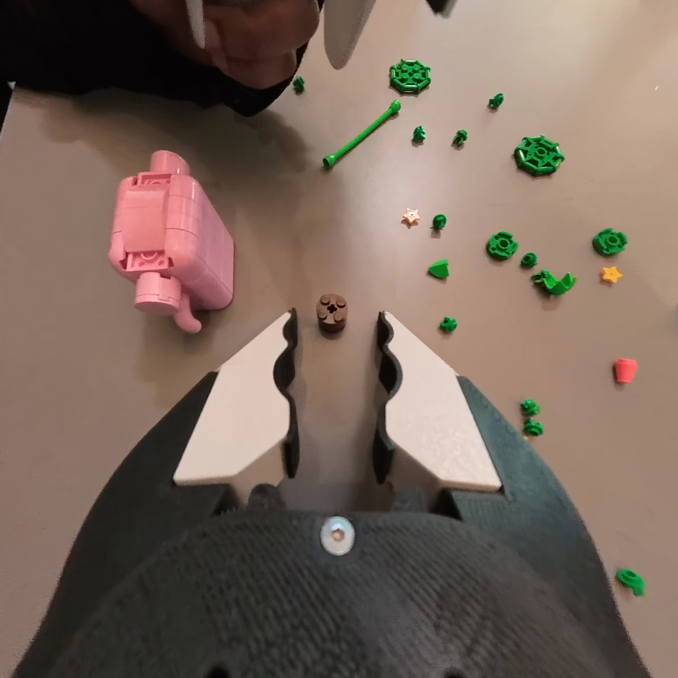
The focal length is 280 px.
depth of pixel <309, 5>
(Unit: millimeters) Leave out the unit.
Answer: 130
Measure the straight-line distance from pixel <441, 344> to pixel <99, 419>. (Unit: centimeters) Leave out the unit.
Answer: 17.9
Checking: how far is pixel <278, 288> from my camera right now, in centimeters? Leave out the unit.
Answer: 16.1
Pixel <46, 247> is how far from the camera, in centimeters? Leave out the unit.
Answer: 16.7
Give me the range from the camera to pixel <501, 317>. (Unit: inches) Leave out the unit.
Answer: 6.2
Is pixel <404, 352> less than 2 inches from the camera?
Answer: Nope.
